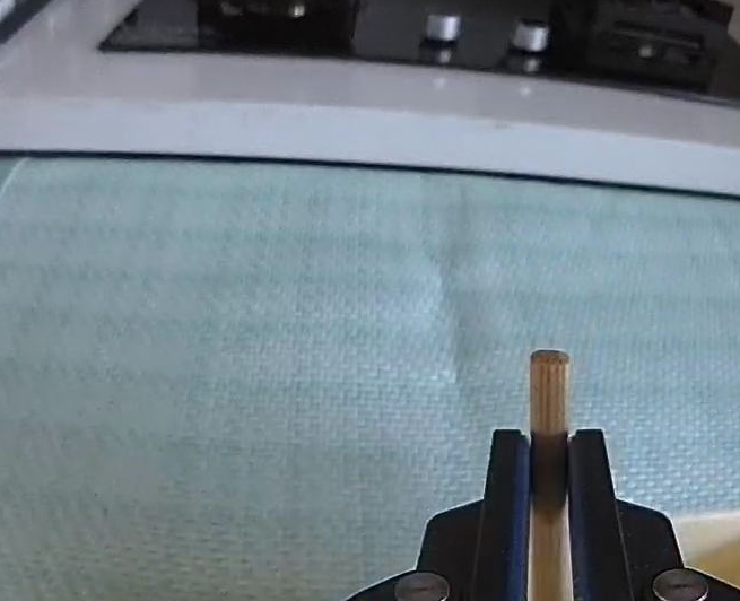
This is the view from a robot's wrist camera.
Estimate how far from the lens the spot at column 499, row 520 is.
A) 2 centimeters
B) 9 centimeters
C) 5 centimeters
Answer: B
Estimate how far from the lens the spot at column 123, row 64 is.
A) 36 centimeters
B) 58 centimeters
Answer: B
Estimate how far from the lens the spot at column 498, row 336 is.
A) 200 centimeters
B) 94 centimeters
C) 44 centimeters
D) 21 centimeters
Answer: C
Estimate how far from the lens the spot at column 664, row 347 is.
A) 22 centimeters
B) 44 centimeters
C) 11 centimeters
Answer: B
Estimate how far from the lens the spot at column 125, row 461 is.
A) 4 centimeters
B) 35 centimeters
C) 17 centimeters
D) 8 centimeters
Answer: B
